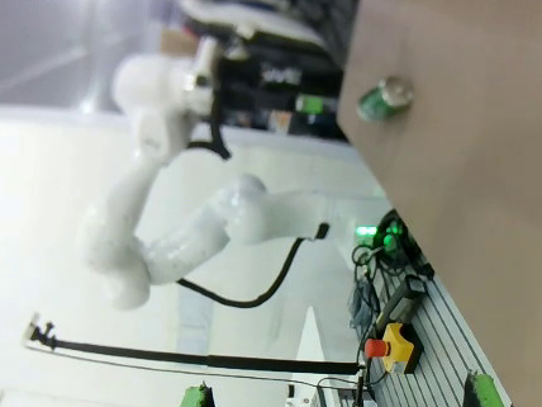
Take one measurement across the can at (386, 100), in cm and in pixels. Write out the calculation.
Physical size ≈ 5.3 cm
Edges: (376, 88), (397, 113)
Size in pixels = √((397 - 376)² + (113 - 88)²) = 33 px
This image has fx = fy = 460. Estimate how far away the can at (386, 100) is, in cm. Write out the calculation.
Distance from the camera = focal length × physical size / size in pixels = 460 × 5.3 / 33 = 73.9 cm
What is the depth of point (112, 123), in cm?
167.7
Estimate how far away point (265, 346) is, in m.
2.378
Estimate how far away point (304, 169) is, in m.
2.066
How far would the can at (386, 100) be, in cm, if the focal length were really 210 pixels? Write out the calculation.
Distance from the camera = focal length × physical size / size in pixels = 210 × 5.3 / 33 = 33.7 cm
